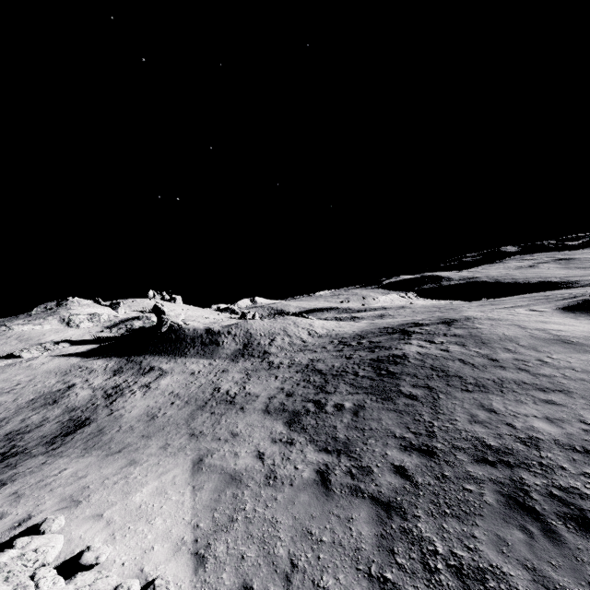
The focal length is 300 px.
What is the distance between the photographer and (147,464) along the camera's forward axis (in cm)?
951

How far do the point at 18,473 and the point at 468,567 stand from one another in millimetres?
13700

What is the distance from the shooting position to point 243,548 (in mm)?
5926

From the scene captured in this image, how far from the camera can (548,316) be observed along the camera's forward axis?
21656 millimetres

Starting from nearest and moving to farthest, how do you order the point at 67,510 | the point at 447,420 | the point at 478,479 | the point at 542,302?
the point at 478,479
the point at 67,510
the point at 447,420
the point at 542,302

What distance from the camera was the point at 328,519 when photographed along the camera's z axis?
20.5 ft

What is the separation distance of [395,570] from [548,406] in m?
7.39

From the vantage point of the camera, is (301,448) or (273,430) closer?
(301,448)

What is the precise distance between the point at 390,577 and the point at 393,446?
3606 millimetres

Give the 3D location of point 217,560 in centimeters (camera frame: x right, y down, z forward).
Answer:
(-152, 518, 575)

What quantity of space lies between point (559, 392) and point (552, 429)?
2.61 meters

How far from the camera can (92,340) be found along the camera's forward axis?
1548 inches

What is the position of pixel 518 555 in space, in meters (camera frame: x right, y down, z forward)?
(3.69, 4.29, 4.86)

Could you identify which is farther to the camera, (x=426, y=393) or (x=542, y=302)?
(x=542, y=302)

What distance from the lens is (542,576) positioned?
450 centimetres

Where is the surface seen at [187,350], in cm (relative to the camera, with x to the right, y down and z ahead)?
(-1074, 558, 2950)

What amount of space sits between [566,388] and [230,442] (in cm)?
1153

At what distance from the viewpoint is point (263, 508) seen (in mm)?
6867

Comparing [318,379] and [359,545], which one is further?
[318,379]

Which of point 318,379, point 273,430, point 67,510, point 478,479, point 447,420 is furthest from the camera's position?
point 318,379

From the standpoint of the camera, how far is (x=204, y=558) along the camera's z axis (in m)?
5.86

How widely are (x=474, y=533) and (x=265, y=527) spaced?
407 cm

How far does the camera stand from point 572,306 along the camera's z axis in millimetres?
23125
